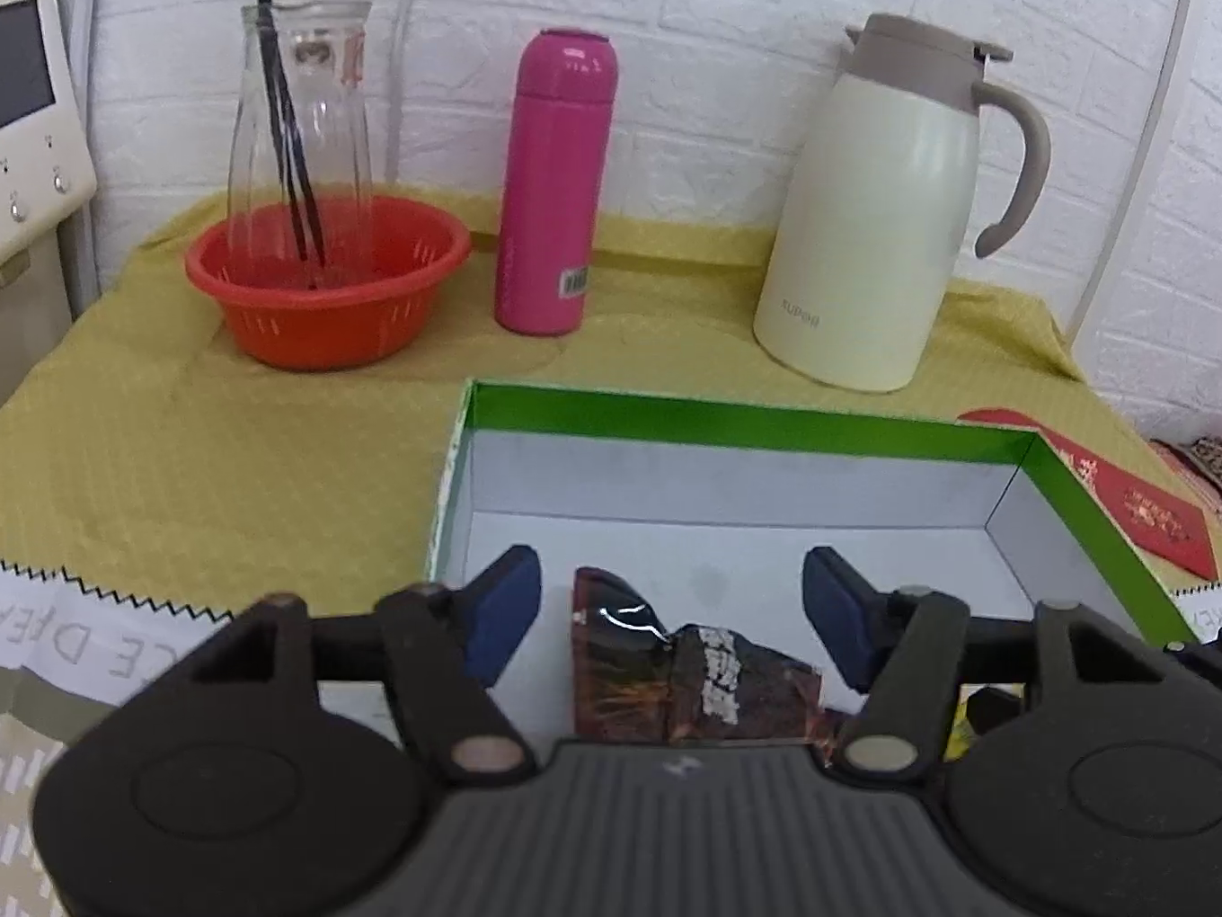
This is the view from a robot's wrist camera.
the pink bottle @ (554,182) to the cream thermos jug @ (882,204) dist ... 20.9 centimeters
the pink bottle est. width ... 6.2 centimeters
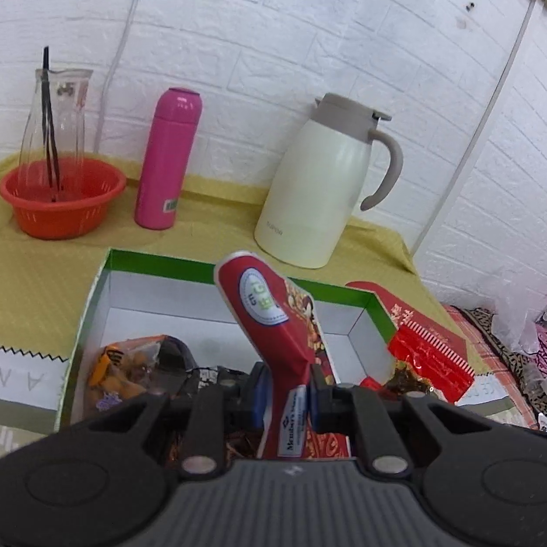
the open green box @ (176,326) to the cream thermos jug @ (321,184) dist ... 27.1 centimeters
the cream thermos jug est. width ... 14.7 centimeters
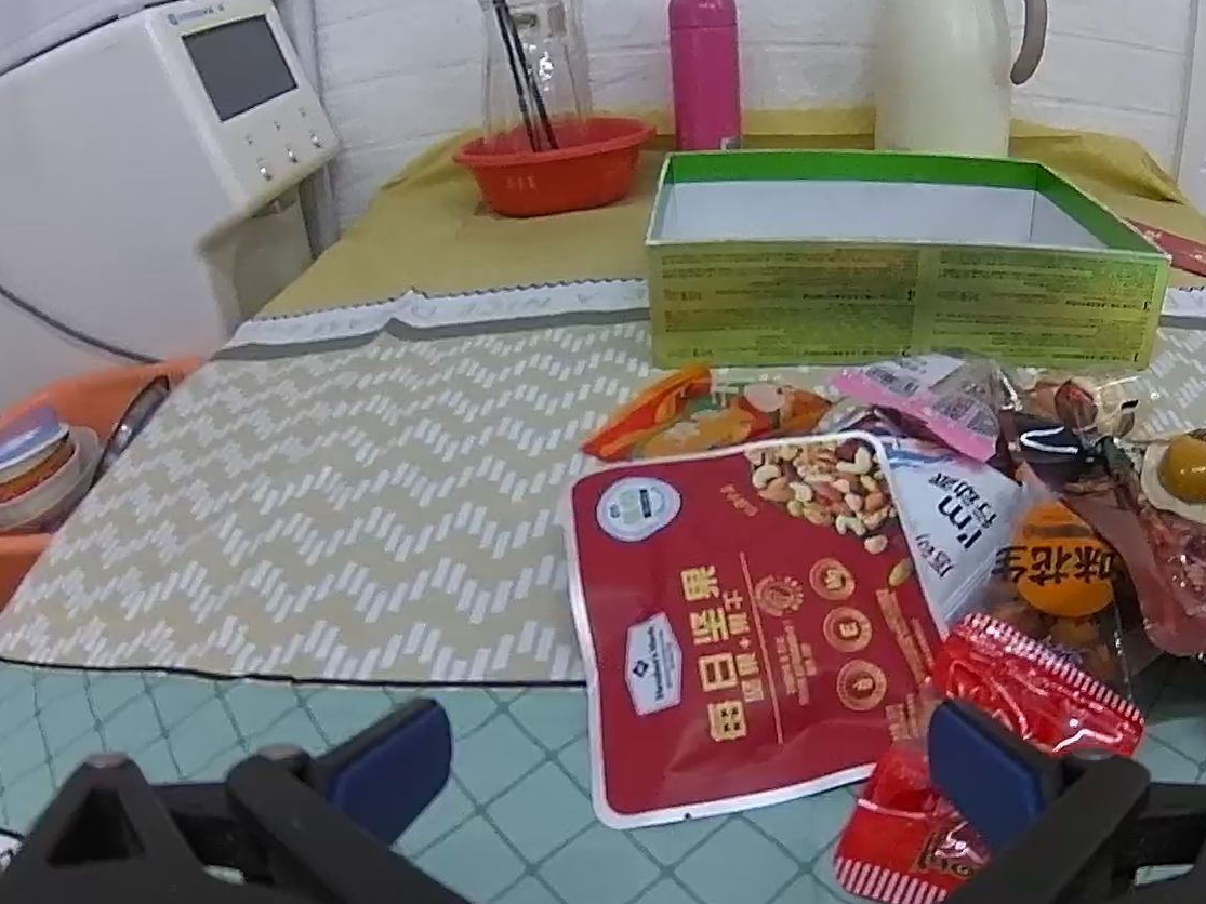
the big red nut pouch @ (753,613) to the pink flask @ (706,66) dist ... 60.1 centimeters
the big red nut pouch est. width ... 10.9 centimeters
